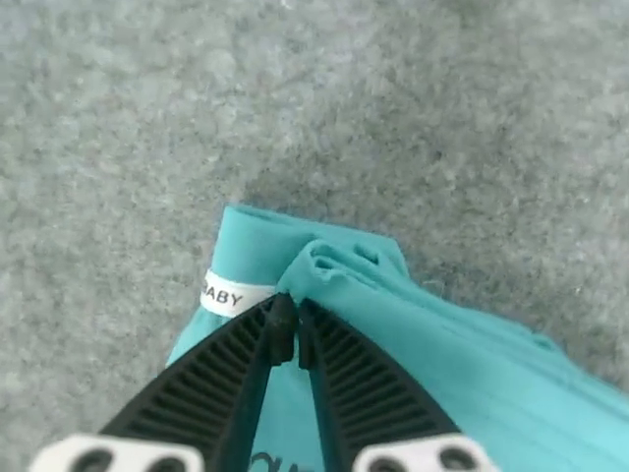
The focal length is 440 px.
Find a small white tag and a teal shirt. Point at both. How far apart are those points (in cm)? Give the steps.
Small white tag: pixel (228, 299), depth ≈ 13.1 cm
Teal shirt: pixel (541, 415), depth ≈ 13.1 cm
Gap in the image plane ≈ 9.8 cm
Depth gap = 13.1 - 13.1 = 0.0 cm
Total distance = sqrt(gap in the image plane^2 + depth gap^2) = sqrt(9.8^2 + 0.0^2) = 9.8 cm
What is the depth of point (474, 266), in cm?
14.1
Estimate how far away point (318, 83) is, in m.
0.129
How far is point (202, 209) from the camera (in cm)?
13.1
